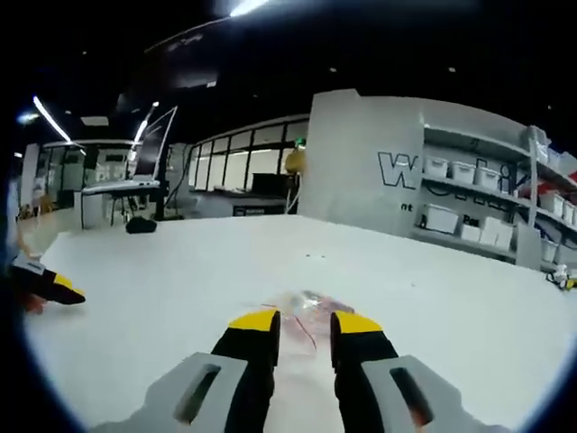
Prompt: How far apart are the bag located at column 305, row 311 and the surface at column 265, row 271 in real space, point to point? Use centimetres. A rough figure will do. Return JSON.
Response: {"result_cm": 14}

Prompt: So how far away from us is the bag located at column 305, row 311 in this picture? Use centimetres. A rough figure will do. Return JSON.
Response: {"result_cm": 20}

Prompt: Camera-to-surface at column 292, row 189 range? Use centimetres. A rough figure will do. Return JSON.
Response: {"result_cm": 270}

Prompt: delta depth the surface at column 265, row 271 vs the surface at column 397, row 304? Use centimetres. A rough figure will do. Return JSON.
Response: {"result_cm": 8}

